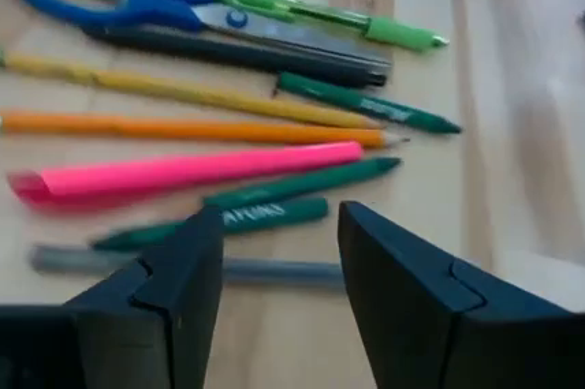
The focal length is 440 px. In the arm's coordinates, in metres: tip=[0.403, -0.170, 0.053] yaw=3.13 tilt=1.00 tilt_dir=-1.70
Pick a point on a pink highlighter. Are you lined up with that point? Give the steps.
Pink highlighter: at (186, 171)
Going straight down, the gripper lands at: (245, 297)
Offset right in the picture ≈ -0.025 m
Offset up in the picture ≈ 0.045 m
Picture right, in the arm's axes = (cos(yaw), sin(yaw)) = (cos(3.13), sin(3.13)) = (-1.000, 0.012)
Picture up, in the arm's axes = (-sin(yaw), cos(yaw)) = (-0.012, -1.000)
Move = offset right × picture right + offset up × picture up = -0.025 × (-1.000, 0.012) + 0.045 × (-0.012, -1.000) = (0.024, -0.045) m
Goal = tip + move = (0.403, -0.170) + (0.024, -0.045) = (0.427, -0.215) m
Length of the move = √(0.024² + (-0.045)²) = 0.051 m
Lined up (within 0.02 m)? 0.051 ≥ 0.02, so no
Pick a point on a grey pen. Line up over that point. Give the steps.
Grey pen: at (77, 260)
Going straight down, the gripper lands at: (245, 297)
Offset right in the picture ≈ -0.059 m
Offset up in the picture ≈ 0.009 m
Picture right, in the arm's axes = (cos(yaw), sin(yaw)) = (cos(3.13), sin(3.13)) = (-1.000, 0.012)
Picture up, in the arm's axes = (-sin(yaw), cos(yaw)) = (-0.012, -1.000)
Move = offset right × picture right + offset up × picture up = -0.059 × (-1.000, 0.012) + 0.009 × (-0.012, -1.000) = (0.059, -0.010) m
Goal = tip + move = (0.403, -0.170) + (0.059, -0.010) = (0.462, -0.180) m
Length of the move = √(0.059² + (-0.010)²) = 0.060 m
Lined up before moving (within 0.02 m)? 0.060 ≥ 0.02, so no
